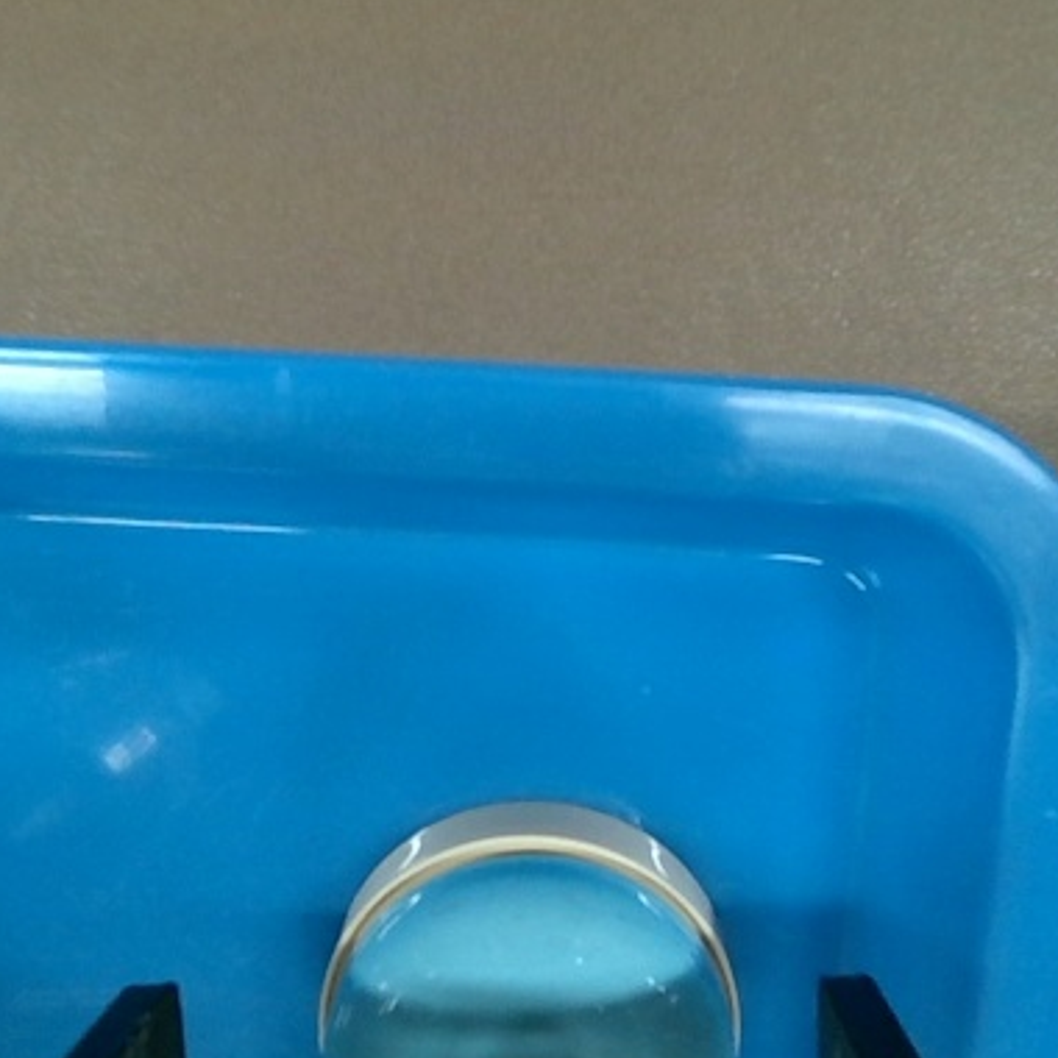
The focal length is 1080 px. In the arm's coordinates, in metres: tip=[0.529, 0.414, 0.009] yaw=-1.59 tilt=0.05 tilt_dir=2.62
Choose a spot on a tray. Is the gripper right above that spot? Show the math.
Tray: pixel (84, 650)
Going straight down, the gripper lands at: (500, 997)
Gap right in the picture ≈ -0.062 m
Gap up in the picture ≈ 0.053 m
Picture right, in the arm's axes = (cos(yaw), sin(yaw)) = (cos(-1.59), sin(-1.59)) = (-0.019, -1.000)
Picture up, in the arm's axes = (-sin(yaw), cos(yaw)) = (1.000, -0.019)
Move = gap right × picture right + gap up × picture up = -0.062 × (-0.019, -1.000) + 0.053 × (1.000, -0.019) = (0.054, 0.061) m
New position = tip + move = (0.529, 0.414) + (0.054, 0.061) = (0.583, 0.475) m
Distance to move = √(0.054² + 0.061²) = 0.081 m
Lined up (within 0.02 m)? 0.081 ≥ 0.02, so no
